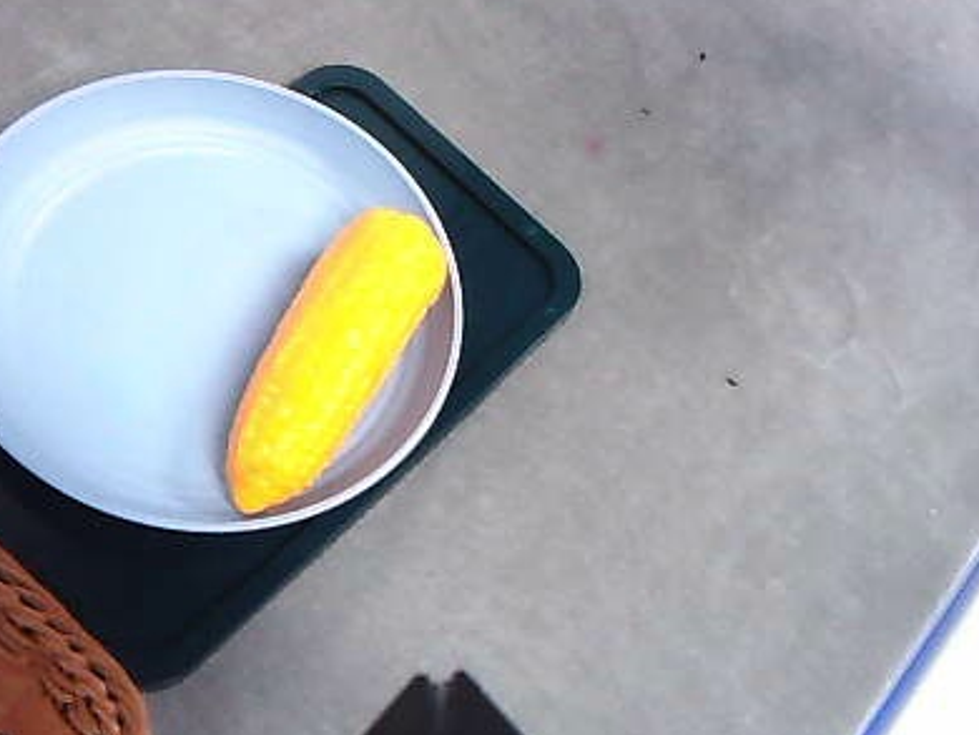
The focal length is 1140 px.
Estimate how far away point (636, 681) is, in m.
0.454
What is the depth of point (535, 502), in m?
0.477
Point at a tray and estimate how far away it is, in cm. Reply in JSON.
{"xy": [159, 593], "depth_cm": 42.3}
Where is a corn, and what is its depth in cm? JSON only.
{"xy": [377, 279], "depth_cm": 45.2}
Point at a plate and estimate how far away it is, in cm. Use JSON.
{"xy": [126, 247], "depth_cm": 47.9}
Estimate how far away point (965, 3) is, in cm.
67.2
